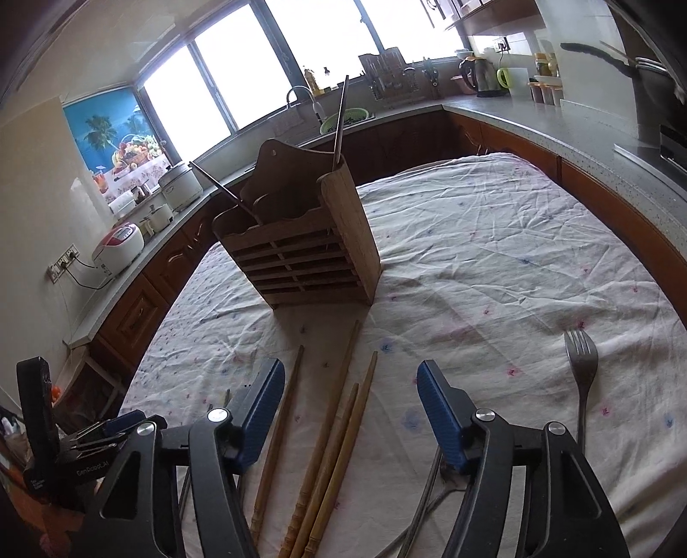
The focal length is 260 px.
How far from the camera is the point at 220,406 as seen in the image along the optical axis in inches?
9.59

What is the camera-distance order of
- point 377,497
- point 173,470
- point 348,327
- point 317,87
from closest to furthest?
1. point 173,470
2. point 377,497
3. point 348,327
4. point 317,87

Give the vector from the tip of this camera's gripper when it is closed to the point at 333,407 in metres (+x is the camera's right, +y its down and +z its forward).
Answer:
(-0.014, 0.056, 0.074)

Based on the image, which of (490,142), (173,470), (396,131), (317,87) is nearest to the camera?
(173,470)

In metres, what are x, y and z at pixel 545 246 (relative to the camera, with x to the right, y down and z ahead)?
(0.218, -0.054, 0.231)

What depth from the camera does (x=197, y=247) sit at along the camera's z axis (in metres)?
1.27

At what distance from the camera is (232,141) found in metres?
1.66

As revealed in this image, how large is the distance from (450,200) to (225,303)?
1.272ft

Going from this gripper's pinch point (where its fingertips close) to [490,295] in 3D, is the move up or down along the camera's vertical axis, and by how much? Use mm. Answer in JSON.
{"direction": "up", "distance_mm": 36}

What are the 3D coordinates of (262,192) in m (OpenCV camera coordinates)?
(-0.100, -0.118, 0.277)

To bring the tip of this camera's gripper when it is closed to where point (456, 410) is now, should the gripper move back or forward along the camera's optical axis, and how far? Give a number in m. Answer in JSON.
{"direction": "back", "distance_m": 0.050}

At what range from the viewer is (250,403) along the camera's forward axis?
85 millimetres

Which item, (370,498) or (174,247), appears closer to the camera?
(370,498)

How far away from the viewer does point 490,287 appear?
0.748ft

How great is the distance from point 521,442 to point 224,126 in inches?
97.19

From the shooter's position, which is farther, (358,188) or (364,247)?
(358,188)

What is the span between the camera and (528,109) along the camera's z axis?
1.765ft

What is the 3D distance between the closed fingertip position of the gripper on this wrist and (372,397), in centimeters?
8.5

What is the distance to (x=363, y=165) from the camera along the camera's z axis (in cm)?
125.5

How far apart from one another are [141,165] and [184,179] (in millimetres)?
680

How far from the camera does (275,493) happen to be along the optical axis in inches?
6.28

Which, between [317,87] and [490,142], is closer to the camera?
[490,142]

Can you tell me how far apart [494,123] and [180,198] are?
1.77 m

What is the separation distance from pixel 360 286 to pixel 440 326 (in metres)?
0.09

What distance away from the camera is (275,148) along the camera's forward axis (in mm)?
240

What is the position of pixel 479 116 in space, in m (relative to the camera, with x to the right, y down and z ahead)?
(0.417, -0.567, 0.626)

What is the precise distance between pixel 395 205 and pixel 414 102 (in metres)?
1.32
